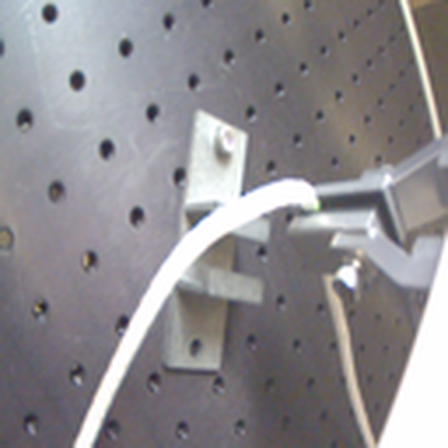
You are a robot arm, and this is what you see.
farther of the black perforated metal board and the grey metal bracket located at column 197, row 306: The grey metal bracket.
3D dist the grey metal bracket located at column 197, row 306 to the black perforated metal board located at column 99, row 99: 3.1 inches.
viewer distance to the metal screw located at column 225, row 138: 6.6 inches.
